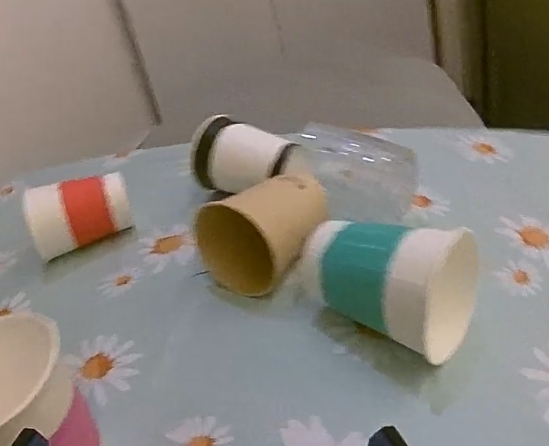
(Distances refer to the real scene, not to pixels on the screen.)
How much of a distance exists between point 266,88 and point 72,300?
1.982 ft

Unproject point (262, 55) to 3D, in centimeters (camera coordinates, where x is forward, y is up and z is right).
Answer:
(152.9, 57.3, -2.6)

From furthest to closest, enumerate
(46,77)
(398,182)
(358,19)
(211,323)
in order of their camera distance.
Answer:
1. (358,19)
2. (46,77)
3. (398,182)
4. (211,323)

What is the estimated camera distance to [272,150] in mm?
392

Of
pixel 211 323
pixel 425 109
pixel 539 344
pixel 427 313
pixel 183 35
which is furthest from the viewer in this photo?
pixel 183 35

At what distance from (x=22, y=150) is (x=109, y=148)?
40.0 centimetres

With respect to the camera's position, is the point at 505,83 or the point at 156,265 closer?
the point at 156,265

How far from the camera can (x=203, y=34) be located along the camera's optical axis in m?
1.51

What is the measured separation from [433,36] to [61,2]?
3.735 feet

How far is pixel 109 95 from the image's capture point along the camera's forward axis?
4.700 feet

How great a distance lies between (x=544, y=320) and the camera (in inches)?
10.32

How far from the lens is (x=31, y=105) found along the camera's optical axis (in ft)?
3.54

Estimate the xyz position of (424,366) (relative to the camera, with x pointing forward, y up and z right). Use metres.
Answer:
(0.250, -0.078, 0.088)

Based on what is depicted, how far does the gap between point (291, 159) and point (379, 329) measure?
17.4 centimetres

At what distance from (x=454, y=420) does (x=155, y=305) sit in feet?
0.72

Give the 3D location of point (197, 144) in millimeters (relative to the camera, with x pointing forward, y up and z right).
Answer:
(412, 71, -67)

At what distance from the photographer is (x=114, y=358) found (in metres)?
0.29

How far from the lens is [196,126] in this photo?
2.426ft

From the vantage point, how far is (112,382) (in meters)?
0.27

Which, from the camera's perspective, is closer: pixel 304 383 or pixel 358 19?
pixel 304 383

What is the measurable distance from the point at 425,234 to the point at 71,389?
0.19 meters

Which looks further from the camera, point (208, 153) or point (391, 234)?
point (208, 153)

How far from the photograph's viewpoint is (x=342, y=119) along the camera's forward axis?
2.187ft
